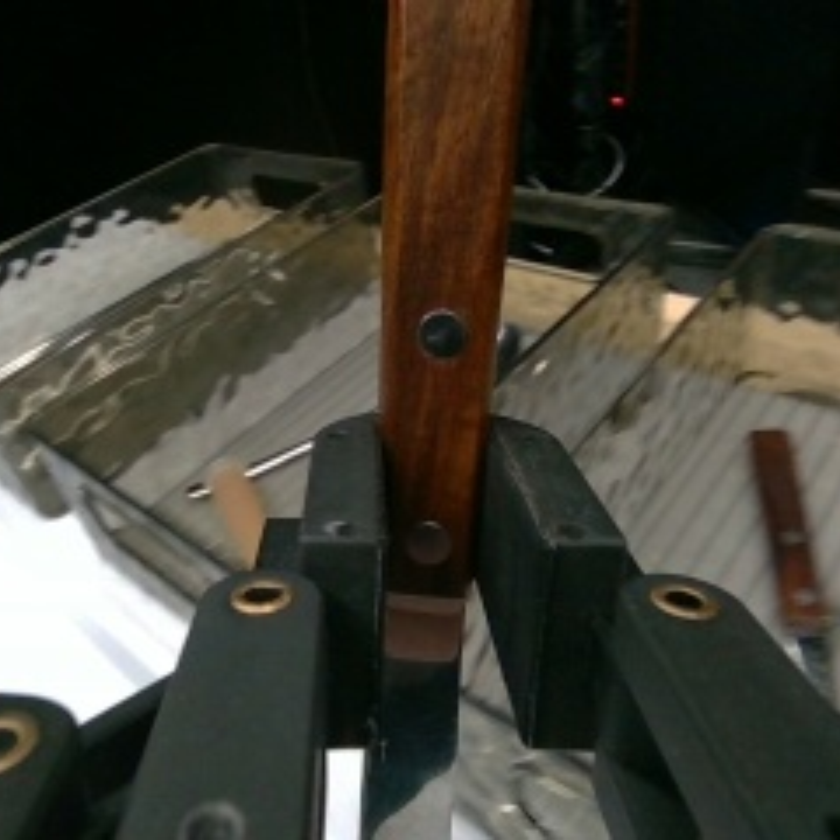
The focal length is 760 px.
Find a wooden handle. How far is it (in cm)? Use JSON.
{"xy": [453, 64], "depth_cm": 7.5}
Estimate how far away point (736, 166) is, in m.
1.478
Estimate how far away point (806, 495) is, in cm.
30.1
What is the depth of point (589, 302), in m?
0.300
